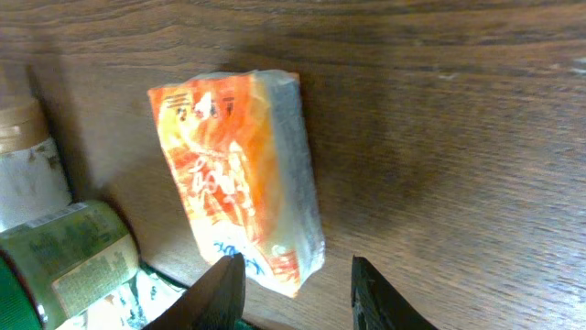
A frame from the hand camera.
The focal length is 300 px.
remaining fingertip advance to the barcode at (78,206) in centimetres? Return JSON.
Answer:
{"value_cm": 9.4}
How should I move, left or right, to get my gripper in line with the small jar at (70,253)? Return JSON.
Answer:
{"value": "left"}
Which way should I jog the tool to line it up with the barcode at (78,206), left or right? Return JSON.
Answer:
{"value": "left"}
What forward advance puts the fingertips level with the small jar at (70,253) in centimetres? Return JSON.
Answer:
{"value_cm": 6.4}
